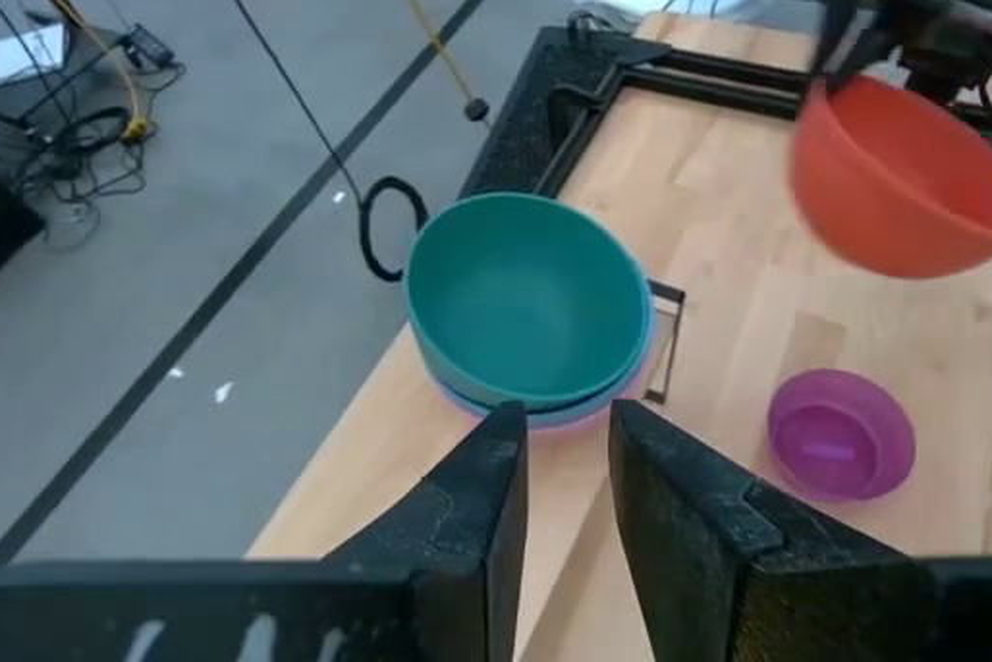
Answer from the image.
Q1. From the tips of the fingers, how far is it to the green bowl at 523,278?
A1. 31.7 centimetres

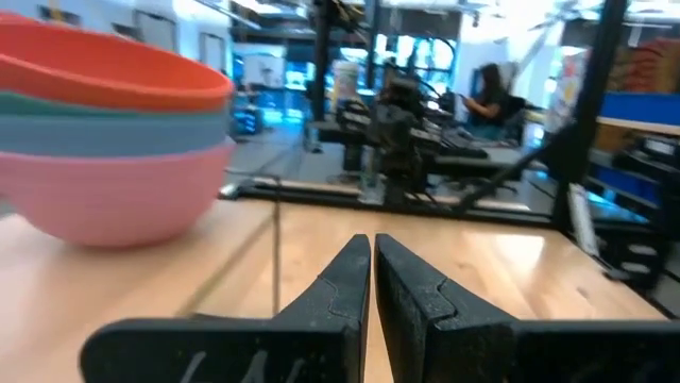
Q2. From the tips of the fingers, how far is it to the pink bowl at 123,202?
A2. 16.0 centimetres

